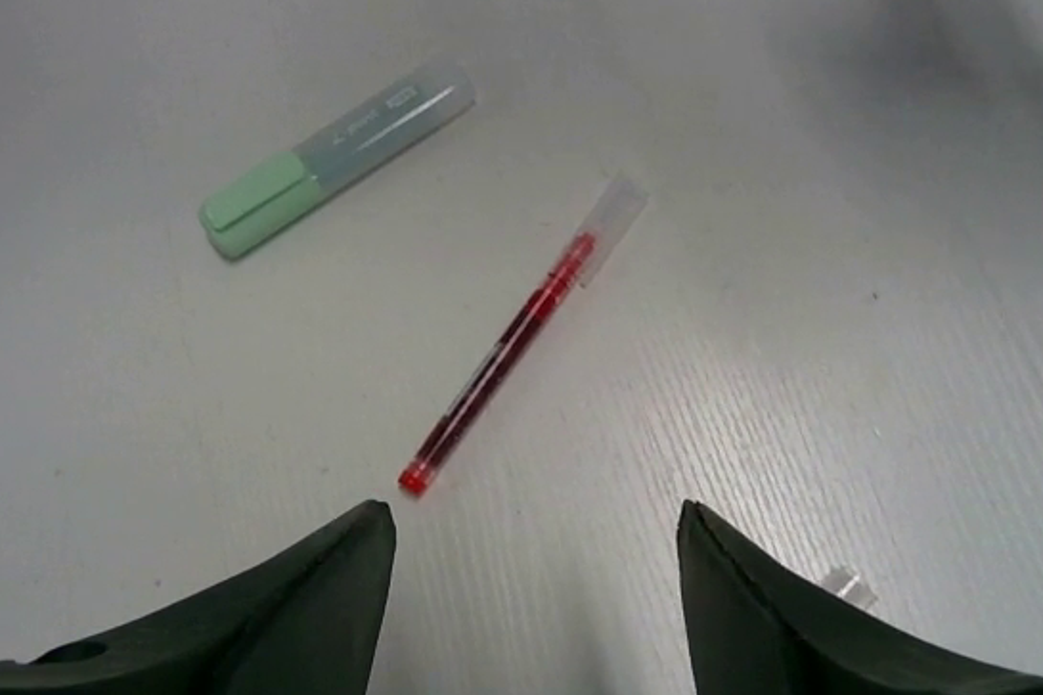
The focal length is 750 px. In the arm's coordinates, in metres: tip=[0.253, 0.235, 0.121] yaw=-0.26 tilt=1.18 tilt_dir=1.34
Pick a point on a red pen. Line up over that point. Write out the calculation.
Red pen: at (624, 198)
Spot straight below the gripper: (565, 581)
Offset right in the image ~ 0.021 m
Offset up in the image ~ 0.144 m
Image right, in the arm's axes = (cos(yaw), sin(yaw)) = (cos(-0.26), sin(-0.26)) = (0.966, -0.257)
Image up, in the arm's axes = (-sin(yaw), cos(yaw)) = (0.257, 0.966)
Move = offset right * image right + offset up * image up = 0.021 * (0.966, -0.257) + 0.144 * (0.257, 0.966) = (0.057, 0.134) m
Target = tip + move = (0.253, 0.235) + (0.057, 0.134) = (0.310, 0.369) m
Length of the move = sqrt(0.057**2 + 0.134**2) = 0.146 m
Lined up before moving (within 0.02 m)? 0.146 >= 0.02, so no
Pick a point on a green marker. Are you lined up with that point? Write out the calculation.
Green marker: at (295, 179)
Spot straight below the gripper: (565, 581)
Offset right in the image ~ -0.104 m
Offset up in the image ~ 0.148 m
Image right, in the arm's axes = (cos(yaw), sin(yaw)) = (cos(-0.26), sin(-0.26)) = (0.966, -0.257)
Image up, in the arm's axes = (-sin(yaw), cos(yaw)) = (0.257, 0.966)
Move = offset right * image right + offset up * image up = -0.104 * (0.966, -0.257) + 0.148 * (0.257, 0.966) = (-0.062, 0.170) m
Target = tip + move = (0.253, 0.235) + (-0.062, 0.170) = (0.191, 0.405) m
Length of the move = sqrt((-0.062)**2 + 0.170**2) = 0.181 m
Lined up (within 0.02 m)? 0.181 >= 0.02, so no
